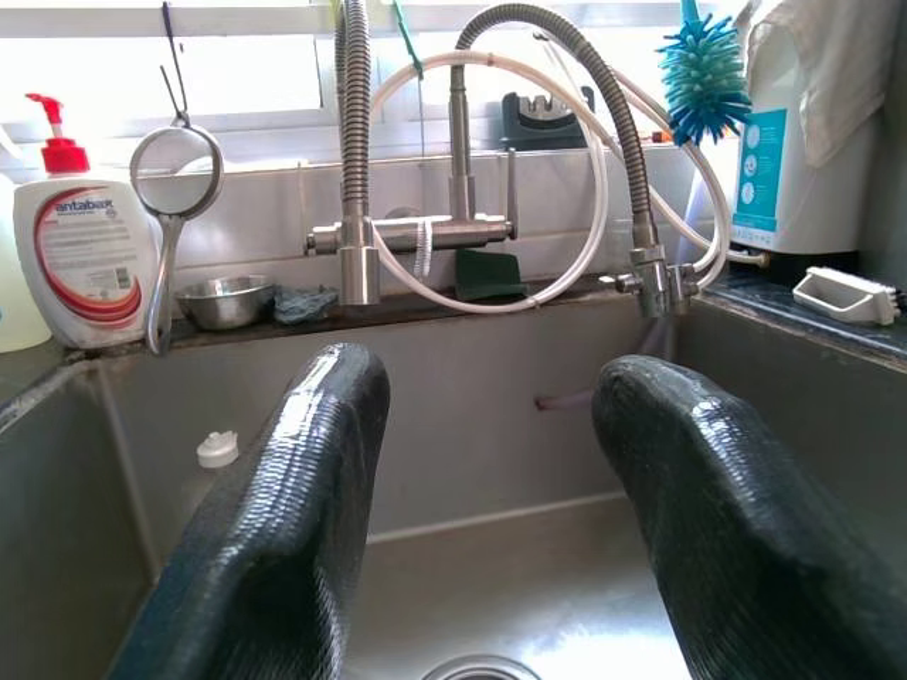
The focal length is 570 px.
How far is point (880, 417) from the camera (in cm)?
34.7
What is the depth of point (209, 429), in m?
0.491
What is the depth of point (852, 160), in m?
0.458
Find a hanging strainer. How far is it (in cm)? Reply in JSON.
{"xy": [179, 179], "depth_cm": 47.8}
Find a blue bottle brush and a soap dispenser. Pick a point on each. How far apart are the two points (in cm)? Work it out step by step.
Blue bottle brush: at (705, 72), depth ≈ 41.1 cm
Soap dispenser: at (78, 250), depth ≈ 43.6 cm
Difference in the image plane ≈ 48.8 cm
Depth difference = 43.6 − 41.1 = 2.5 cm
Distance = √(difference in the image plane² + depth difference²) = √(48.8² + 2.5²) = 48.9 cm
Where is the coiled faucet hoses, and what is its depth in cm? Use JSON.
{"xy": [458, 119], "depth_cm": 48.3}
